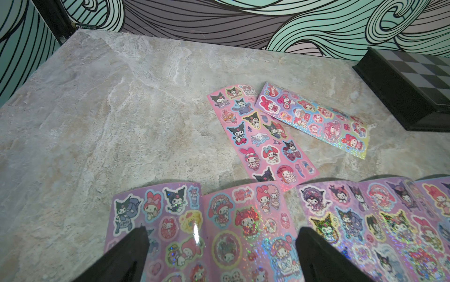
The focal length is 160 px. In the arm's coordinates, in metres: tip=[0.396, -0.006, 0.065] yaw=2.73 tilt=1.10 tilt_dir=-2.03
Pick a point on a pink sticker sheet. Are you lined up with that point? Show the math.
Pink sticker sheet: at (372, 217)
Spot straight below the gripper: (215, 244)
Offset right in the picture ≈ 0.176 m
Offset up in the picture ≈ 0.026 m
Picture right, in the arm's axes = (cos(yaw), sin(yaw)) = (cos(2.73), sin(2.73)) = (-0.916, 0.400)
Picture up, in the arm's axes = (-sin(yaw), cos(yaw)) = (-0.400, -0.916)
Move = offset right · picture right + offset up · picture up = 0.176 · (-0.916, 0.400) + 0.026 · (-0.400, -0.916) = (-0.172, 0.047) m
New position = tip + move = (0.396, -0.006) + (-0.172, 0.047) = (0.224, 0.041) m
Distance to move = √((-0.172)² + 0.047²) = 0.178 m
Lined up (within 0.02 m)? 0.178 ≥ 0.02, so no
